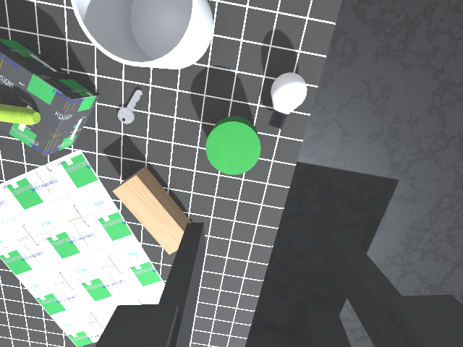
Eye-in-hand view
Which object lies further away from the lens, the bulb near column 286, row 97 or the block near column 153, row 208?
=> the block
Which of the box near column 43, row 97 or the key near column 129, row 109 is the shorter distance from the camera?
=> the box
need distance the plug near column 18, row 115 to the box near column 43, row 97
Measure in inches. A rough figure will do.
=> 1 in
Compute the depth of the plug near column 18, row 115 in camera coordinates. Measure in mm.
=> 238 mm
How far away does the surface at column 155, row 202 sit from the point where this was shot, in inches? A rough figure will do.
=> 12 in
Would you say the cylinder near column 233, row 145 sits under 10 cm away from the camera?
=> no
